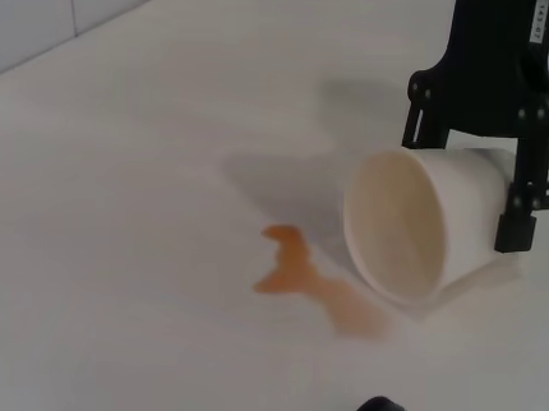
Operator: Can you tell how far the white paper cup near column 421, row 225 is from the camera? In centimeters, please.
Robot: 36.7 cm, roughly.
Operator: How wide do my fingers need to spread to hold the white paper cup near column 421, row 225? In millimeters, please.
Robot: I'd estimate 75 mm.
